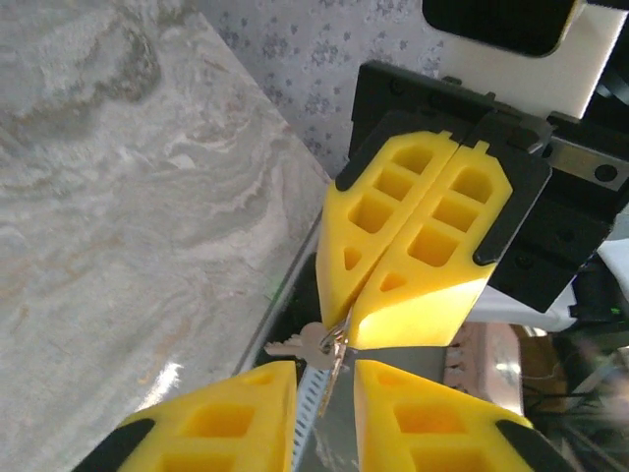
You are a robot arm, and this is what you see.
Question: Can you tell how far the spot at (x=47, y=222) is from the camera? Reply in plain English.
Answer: From the lens, the spot at (x=47, y=222) is about 34.1 cm away.

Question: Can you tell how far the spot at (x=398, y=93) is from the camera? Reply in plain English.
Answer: From the lens, the spot at (x=398, y=93) is about 14.2 cm away.

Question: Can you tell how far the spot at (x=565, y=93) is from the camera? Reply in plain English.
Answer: From the lens, the spot at (x=565, y=93) is about 12.8 cm away.

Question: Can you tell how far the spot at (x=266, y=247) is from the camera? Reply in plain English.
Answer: From the lens, the spot at (x=266, y=247) is about 52.9 cm away.

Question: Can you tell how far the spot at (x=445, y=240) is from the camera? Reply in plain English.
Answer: From the lens, the spot at (x=445, y=240) is about 10.1 cm away.

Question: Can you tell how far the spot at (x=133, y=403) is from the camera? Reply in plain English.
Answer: From the lens, the spot at (x=133, y=403) is about 34.8 cm away.

